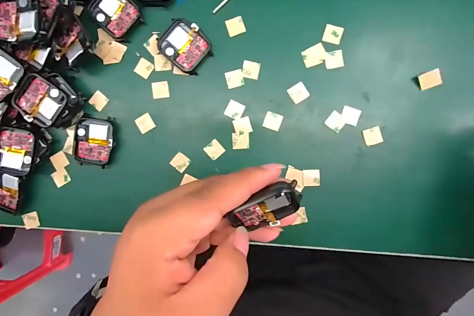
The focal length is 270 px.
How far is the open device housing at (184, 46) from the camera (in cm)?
24.9
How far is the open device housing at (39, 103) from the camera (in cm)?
23.6
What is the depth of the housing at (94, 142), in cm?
26.0
